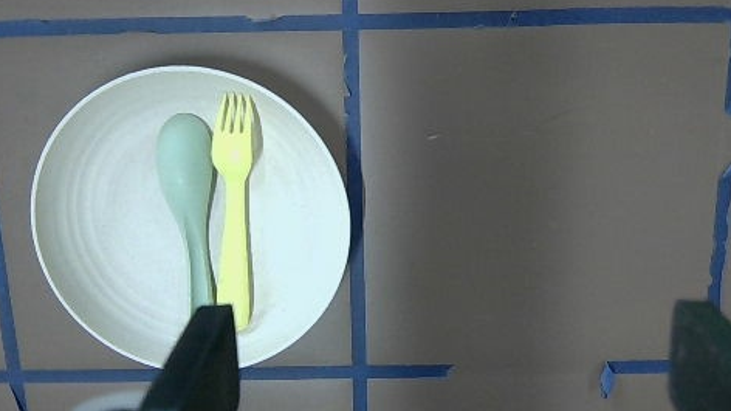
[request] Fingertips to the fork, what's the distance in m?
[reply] 0.307
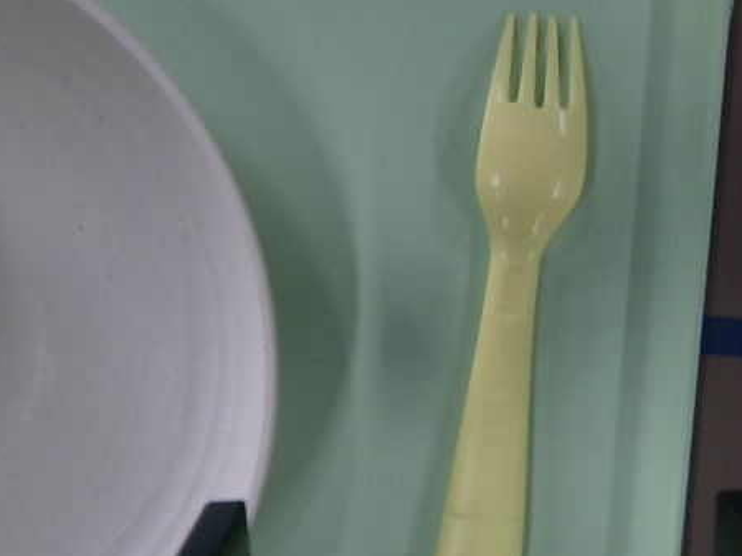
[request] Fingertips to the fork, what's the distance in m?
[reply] 0.084
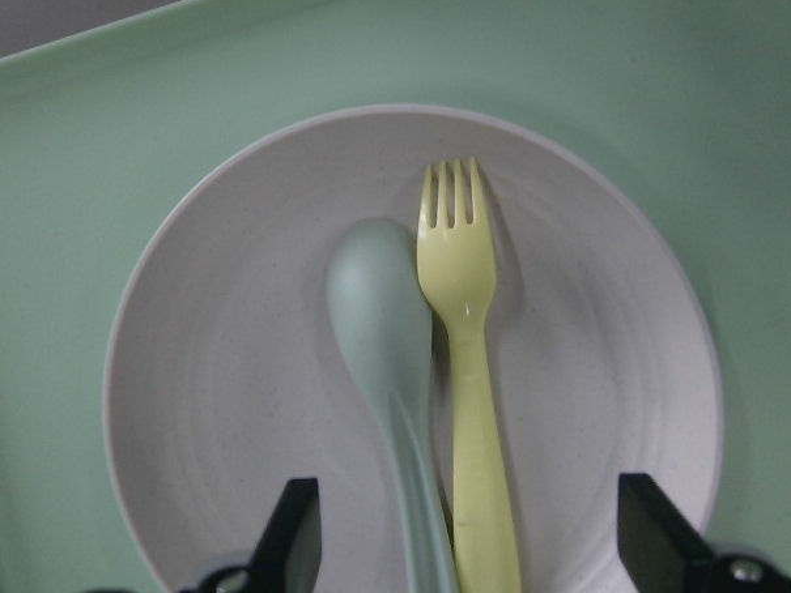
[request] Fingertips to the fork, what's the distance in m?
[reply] 0.077
